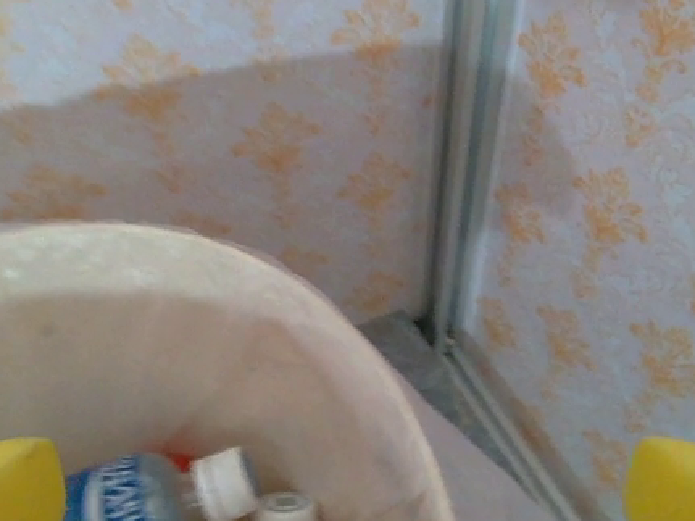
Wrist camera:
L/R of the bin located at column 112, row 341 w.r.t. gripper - Left.
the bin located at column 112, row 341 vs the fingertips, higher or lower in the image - Higher.
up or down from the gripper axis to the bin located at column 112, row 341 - Down.
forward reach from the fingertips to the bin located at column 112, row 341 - 16 cm.
